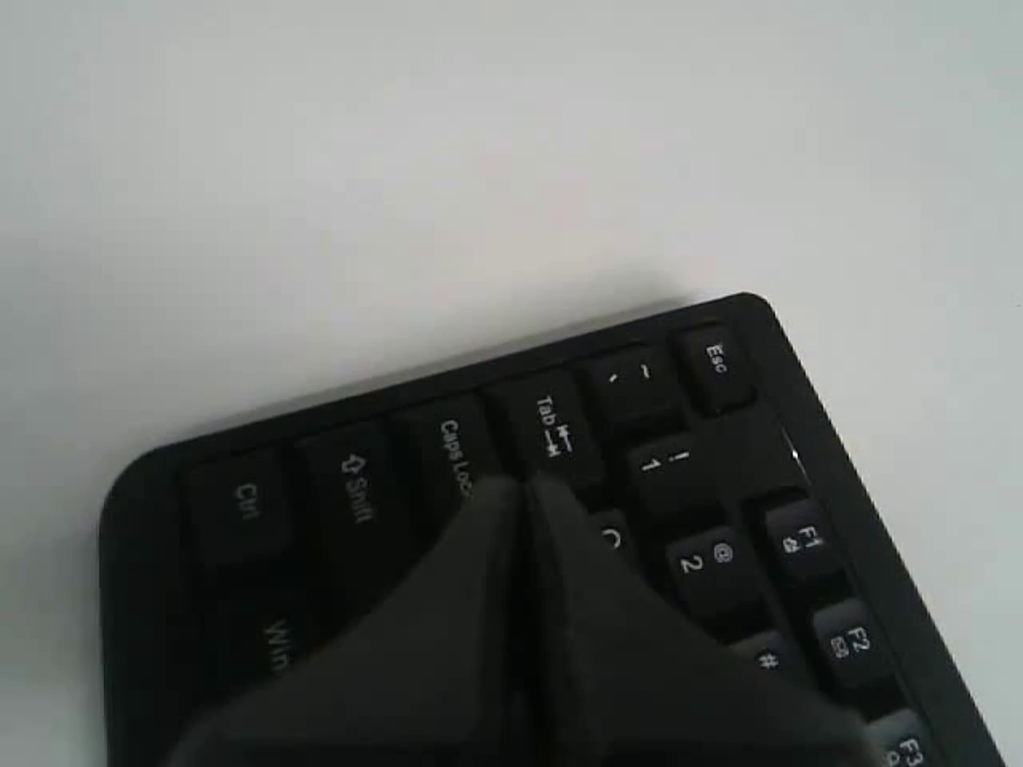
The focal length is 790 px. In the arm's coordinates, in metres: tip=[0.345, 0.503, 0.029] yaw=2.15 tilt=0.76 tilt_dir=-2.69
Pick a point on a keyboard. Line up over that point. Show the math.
Keyboard: pixel (704, 481)
Spot straight below the gripper: (491, 596)
Error right in the image ~ 0.038 m
Error up in the image ~ 0.020 m
Image right, in the arm's axes = (cos(yaw), sin(yaw)) = (cos(2.15), sin(2.15)) = (-0.547, 0.837)
Image up, in the arm's axes = (-sin(yaw), cos(yaw)) = (-0.837, -0.547)
Move = error right * image right + error up * image up = 0.038 * (-0.547, 0.837) + 0.020 * (-0.837, -0.547) = (-0.038, 0.021) m
Target = tip + move = (0.345, 0.503) + (-0.038, 0.021) = (0.307, 0.524) m
Length of the move = sqrt((-0.038)**2 + 0.021**2) = 0.043 m
Lined up to begin with (within 0.02 m)? 0.043 >= 0.02, so no
